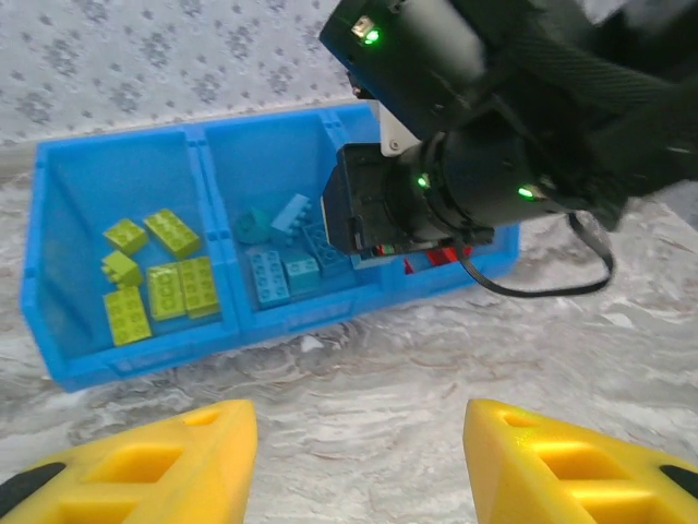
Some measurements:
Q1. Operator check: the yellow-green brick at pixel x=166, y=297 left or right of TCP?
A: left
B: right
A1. A

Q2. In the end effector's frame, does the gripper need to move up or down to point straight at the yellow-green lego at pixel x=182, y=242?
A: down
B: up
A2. A

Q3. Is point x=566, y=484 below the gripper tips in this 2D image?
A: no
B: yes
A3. B

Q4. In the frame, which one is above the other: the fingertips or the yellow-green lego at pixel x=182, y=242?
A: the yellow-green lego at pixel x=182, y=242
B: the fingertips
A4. A

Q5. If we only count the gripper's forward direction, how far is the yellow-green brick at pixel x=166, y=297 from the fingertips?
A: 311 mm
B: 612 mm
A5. A

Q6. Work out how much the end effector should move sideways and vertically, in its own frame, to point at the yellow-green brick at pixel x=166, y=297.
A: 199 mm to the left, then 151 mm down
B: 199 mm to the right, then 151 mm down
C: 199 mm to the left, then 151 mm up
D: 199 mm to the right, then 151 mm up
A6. A

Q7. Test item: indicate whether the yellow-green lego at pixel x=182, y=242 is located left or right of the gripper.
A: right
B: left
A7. B

